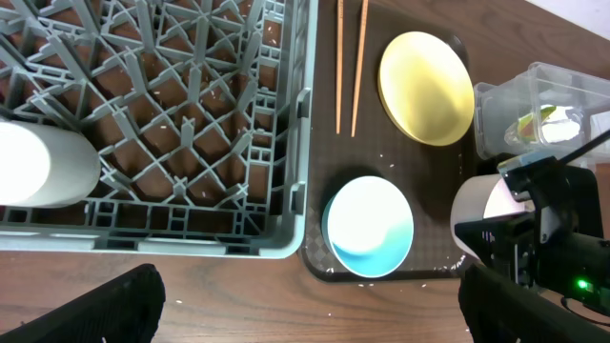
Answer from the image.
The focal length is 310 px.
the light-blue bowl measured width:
0.12 m
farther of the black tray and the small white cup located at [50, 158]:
The black tray
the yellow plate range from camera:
0.49 m
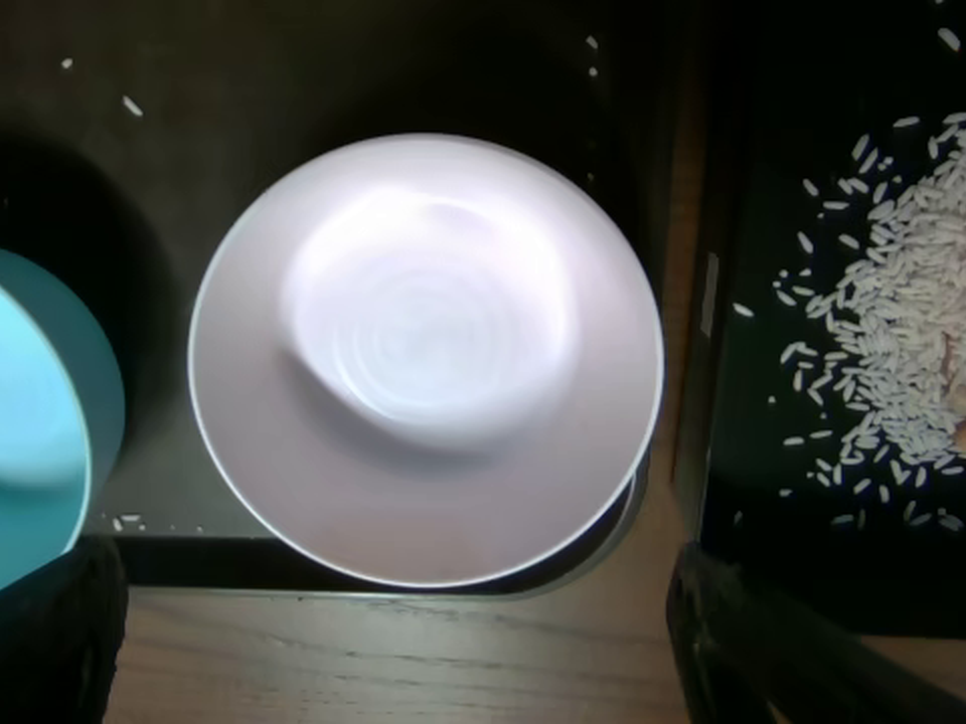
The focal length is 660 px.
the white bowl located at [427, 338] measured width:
0.12 m
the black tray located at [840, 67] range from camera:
0.18 m
